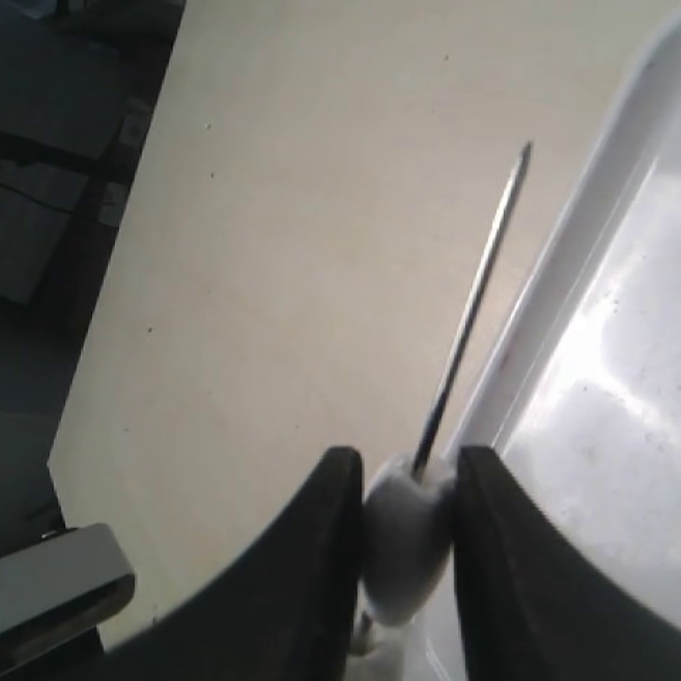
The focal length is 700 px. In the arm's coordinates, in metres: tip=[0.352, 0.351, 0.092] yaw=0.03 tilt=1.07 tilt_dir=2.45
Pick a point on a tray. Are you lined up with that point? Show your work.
Tray: at (673, 396)
Spot straight below the gripper: (410, 496)
Error right in the picture ≈ -0.015 m, after correcting for the viewing angle (in raw pixels, the point is right of the landing spot)
Error up in the picture ≈ 0.029 m
Picture right, in the arm's axes = (cos(yaw), sin(yaw)) = (cos(0.03), sin(0.03)) = (1.000, 0.030)
Picture up, in the arm's axes = (-sin(yaw), cos(yaw)) = (-0.030, 1.000)
Move = error right * picture right + error up * picture up = -0.015 * (1.000, 0.030) + 0.029 * (-0.030, 1.000) = (-0.016, 0.029) m
Goal = tip + move = (0.352, 0.351) + (-0.016, 0.029) = (0.336, 0.380) m
Length of the move = sqrt((-0.016)^2 + 0.029^2) = 0.033 m
Lined up (within 0.02 m)? 0.033 >= 0.02, so no
